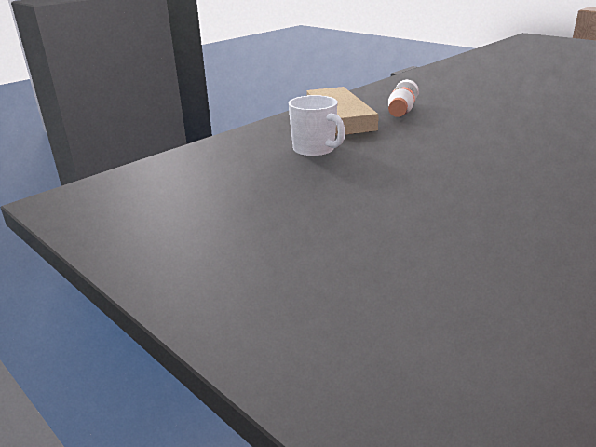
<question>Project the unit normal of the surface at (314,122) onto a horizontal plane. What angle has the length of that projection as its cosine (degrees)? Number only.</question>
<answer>3</answer>
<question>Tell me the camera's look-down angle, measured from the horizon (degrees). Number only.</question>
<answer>29</answer>
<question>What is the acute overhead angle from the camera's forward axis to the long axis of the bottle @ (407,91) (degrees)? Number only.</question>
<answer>20</answer>
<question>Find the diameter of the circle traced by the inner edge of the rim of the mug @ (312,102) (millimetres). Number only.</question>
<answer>65</answer>
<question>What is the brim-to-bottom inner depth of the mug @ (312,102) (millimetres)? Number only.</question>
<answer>64</answer>
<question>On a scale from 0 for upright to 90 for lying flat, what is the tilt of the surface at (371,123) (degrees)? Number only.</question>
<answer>0</answer>
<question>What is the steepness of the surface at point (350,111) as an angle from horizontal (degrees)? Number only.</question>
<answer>0</answer>
